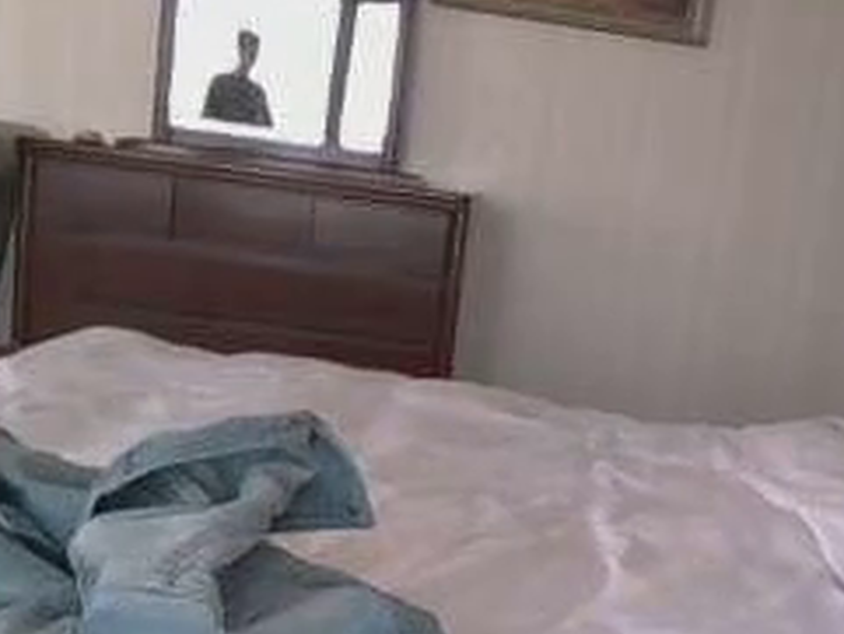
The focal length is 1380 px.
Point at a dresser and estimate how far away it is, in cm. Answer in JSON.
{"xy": [190, 246], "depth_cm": 362.9}
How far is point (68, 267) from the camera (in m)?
3.618
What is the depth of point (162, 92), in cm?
397.7
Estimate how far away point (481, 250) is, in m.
4.213
